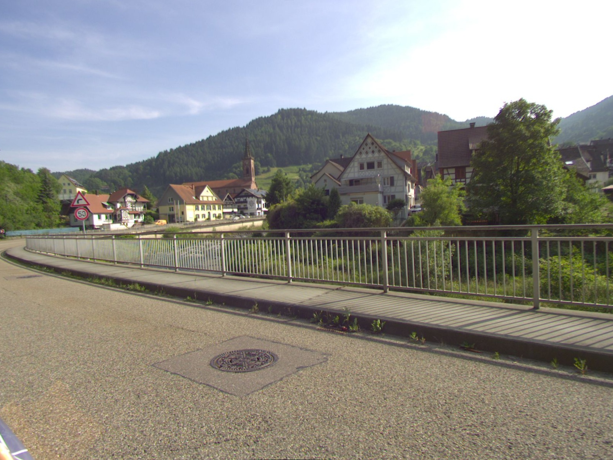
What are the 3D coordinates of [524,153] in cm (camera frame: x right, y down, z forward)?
(1802, -615, 3242)

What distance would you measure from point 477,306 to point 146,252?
63.9 ft

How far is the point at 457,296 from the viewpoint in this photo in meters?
24.1

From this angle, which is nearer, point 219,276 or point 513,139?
point 219,276

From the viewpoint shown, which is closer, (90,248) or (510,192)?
(90,248)

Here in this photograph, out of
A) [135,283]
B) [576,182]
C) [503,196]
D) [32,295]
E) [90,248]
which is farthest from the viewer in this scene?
[576,182]

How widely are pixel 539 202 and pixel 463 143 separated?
93.5ft

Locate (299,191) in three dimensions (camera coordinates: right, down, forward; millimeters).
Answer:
(-1047, -5575, 57515)

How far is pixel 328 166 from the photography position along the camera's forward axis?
7902cm

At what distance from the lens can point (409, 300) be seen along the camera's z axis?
26494 mm

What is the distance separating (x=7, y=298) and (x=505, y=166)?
1352 inches

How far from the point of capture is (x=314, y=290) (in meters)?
32.3

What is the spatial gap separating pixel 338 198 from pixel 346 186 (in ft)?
21.7

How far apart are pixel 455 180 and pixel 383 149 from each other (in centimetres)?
1271

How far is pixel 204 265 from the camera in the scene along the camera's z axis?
1060 cm

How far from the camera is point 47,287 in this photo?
10.0 m

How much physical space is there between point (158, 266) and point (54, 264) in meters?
6.41

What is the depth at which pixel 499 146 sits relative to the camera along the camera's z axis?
32.8m

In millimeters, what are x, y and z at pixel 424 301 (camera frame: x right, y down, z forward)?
(7807, 4619, 25775)

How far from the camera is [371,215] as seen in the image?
4274 centimetres

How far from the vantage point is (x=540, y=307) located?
2217 cm

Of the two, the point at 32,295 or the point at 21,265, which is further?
the point at 21,265

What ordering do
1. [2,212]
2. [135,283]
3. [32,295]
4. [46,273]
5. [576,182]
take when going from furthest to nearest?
[2,212], [576,182], [46,273], [135,283], [32,295]
